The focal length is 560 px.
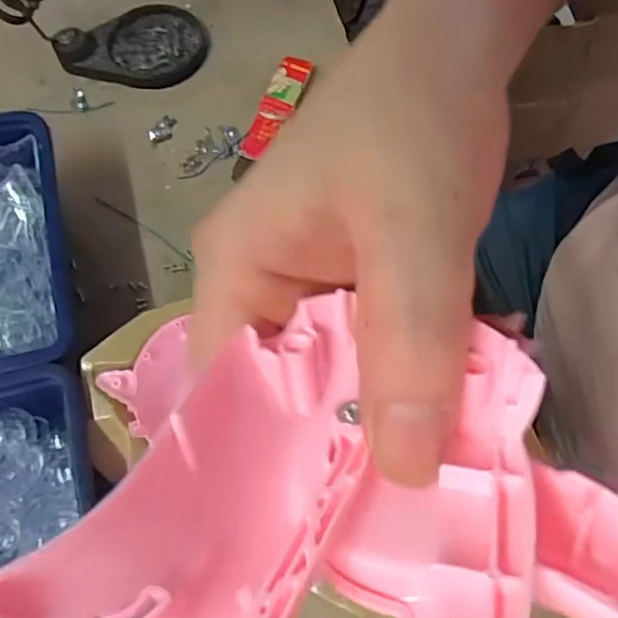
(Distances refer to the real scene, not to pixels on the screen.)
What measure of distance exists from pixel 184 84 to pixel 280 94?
0.219 ft

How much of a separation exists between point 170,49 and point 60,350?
233 millimetres

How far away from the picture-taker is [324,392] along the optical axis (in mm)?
124

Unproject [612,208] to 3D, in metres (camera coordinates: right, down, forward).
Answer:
(0.177, -0.059, 0.313)

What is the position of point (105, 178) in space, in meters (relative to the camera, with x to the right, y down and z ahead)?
(-0.123, -0.080, 0.349)

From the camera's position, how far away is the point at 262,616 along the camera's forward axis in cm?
8.0

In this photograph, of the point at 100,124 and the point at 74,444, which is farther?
the point at 100,124

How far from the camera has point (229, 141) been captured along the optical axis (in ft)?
1.17

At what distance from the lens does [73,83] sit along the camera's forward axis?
38.0 centimetres

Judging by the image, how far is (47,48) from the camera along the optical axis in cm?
38.4

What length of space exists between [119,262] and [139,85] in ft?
0.43

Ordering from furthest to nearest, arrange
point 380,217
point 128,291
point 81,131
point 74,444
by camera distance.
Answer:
point 81,131 → point 128,291 → point 74,444 → point 380,217

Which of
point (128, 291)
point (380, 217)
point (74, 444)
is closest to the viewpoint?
point (380, 217)

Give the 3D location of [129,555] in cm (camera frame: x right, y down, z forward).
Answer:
(-2.7, 3.7, 8.7)

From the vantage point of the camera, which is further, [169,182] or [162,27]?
[162,27]

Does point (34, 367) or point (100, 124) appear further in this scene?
point (100, 124)

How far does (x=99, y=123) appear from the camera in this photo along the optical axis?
36.9 cm

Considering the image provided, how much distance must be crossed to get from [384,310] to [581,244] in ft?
0.90

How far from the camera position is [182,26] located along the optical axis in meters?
0.39

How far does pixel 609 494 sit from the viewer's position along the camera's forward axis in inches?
3.73

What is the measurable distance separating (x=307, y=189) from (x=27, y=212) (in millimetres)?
233

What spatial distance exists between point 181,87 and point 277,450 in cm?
32.5

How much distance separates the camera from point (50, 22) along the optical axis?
42.6cm
